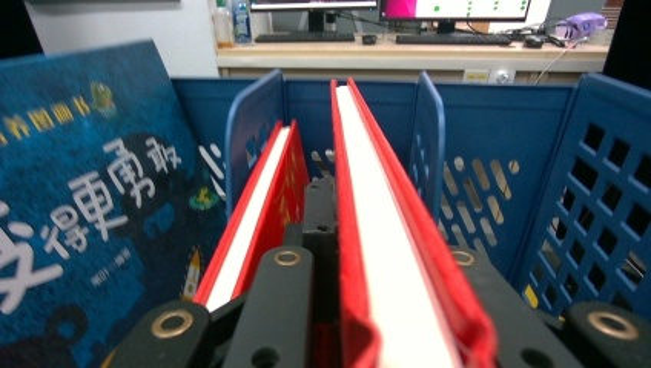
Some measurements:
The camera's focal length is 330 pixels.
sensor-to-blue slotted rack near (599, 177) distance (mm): 156
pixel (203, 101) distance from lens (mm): 216
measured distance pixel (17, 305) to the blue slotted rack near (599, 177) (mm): 246
